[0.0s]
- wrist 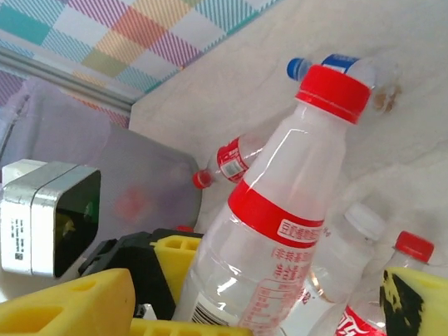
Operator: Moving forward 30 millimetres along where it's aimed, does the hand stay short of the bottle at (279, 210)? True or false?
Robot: True.
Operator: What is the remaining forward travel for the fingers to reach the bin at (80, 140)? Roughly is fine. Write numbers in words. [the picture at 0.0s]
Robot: Three hundred twenty-four millimetres.
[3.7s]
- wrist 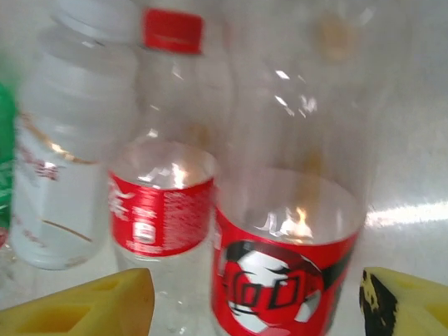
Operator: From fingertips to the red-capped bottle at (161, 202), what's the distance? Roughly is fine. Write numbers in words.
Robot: Ninety millimetres.
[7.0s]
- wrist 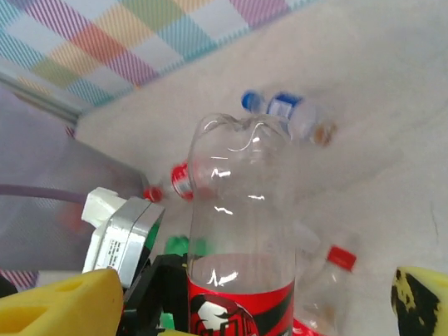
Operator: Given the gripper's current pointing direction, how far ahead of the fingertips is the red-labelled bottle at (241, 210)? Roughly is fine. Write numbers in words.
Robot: Ninety-two millimetres.
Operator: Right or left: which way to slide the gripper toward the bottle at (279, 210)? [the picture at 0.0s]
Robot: Right.
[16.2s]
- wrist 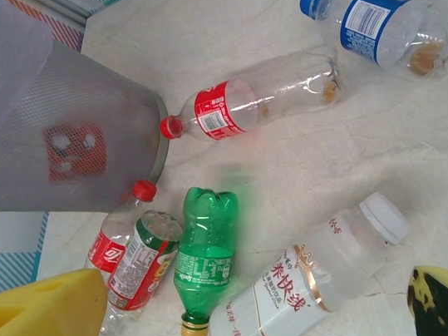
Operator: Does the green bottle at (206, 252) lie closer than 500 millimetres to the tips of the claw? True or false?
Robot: True.
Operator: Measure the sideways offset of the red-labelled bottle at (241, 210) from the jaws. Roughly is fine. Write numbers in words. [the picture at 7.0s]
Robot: Left by seven millimetres.
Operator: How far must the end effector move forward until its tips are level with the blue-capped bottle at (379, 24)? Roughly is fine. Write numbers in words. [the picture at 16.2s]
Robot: Two hundred nineteen millimetres.
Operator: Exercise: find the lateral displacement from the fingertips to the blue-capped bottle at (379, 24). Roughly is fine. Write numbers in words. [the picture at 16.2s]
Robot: Right by one hundred two millimetres.
